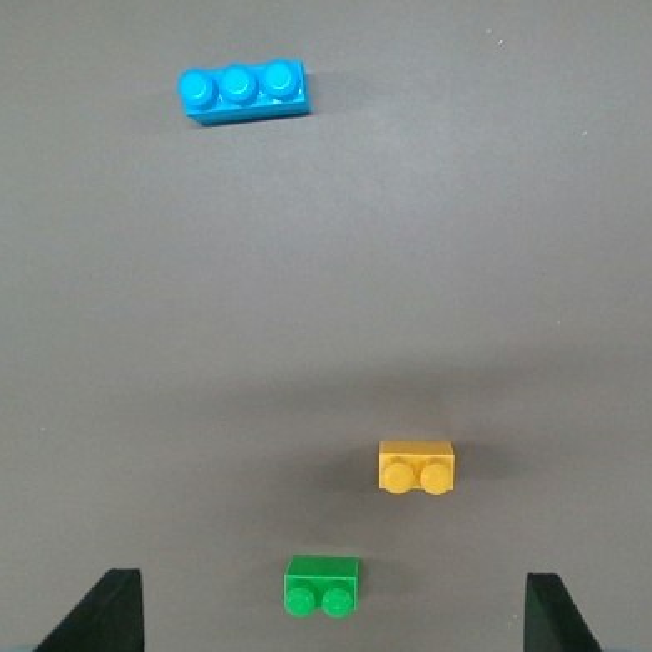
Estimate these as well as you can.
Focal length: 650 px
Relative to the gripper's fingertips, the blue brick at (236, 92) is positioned 3.9 inches left, 8.8 inches up and 13.7 inches forward.
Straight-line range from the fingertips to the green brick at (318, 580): 16.7 inches.
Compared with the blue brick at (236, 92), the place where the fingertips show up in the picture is lower.
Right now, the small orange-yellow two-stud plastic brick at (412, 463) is 15.1 inches from the gripper tips.
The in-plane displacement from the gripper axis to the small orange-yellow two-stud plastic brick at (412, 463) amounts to 1.5 inches right and 2.9 inches down.
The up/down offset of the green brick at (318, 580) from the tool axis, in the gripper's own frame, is 7.1 inches down.
